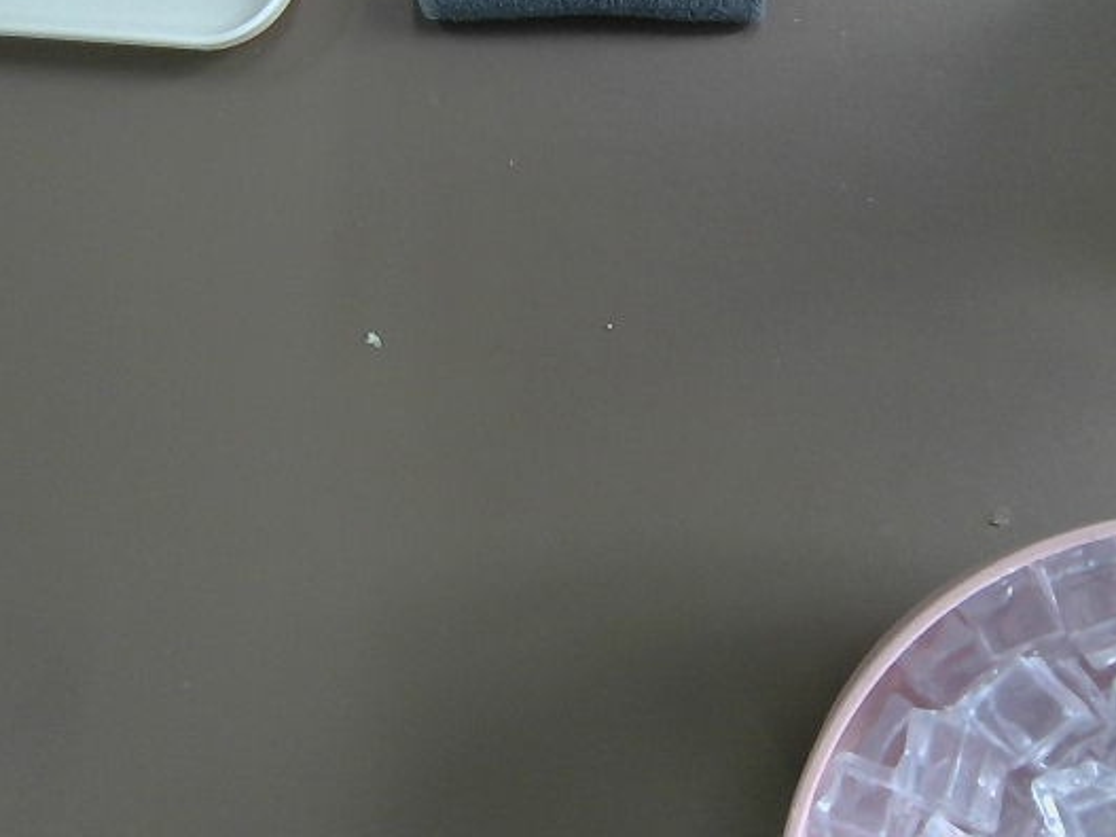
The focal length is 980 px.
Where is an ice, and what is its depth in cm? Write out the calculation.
Location: (954, 768)
Edge pixels: (902, 757), (1003, 781)
Size in pixels = √((1003 − 902)² + (781 − 757)²) = 104 px
Physical size ≈ 2.7 cm
Depth = focal length × physical size / size in pixels = 980 × 2.7 / 104 = 25.4 cm
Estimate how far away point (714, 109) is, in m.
0.342
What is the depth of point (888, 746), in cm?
26.6
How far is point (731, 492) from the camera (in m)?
0.328
